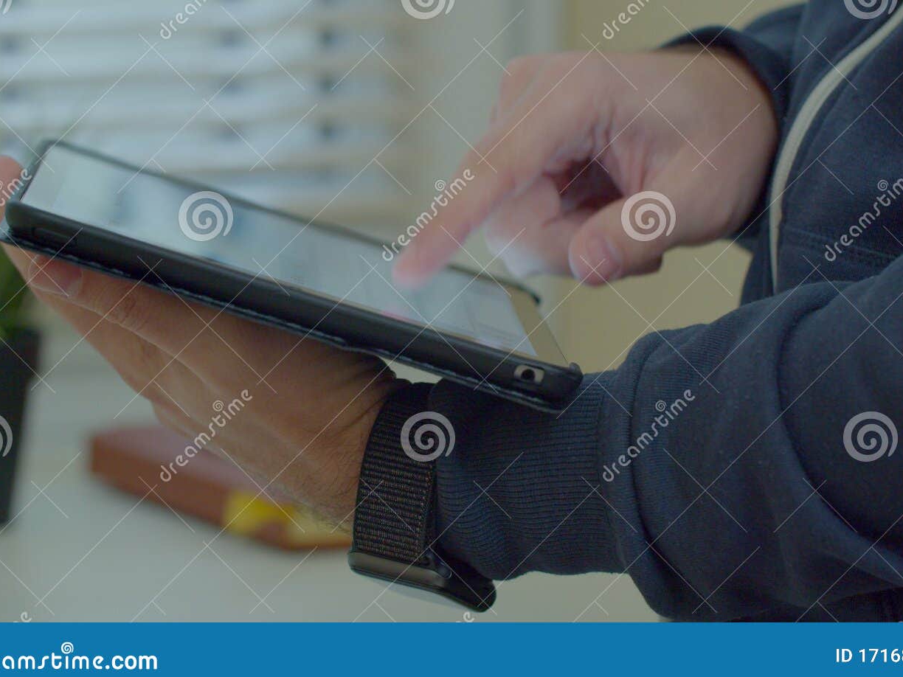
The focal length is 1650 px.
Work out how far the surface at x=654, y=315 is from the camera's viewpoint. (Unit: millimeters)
1264 millimeters

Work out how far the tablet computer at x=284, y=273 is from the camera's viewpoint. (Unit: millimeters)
589 millimeters

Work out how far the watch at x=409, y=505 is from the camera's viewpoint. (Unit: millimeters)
617 millimeters

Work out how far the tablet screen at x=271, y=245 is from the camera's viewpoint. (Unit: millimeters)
650 millimeters

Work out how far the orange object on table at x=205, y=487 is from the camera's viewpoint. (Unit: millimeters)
964 millimeters

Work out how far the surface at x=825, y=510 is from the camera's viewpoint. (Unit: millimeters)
545 millimeters

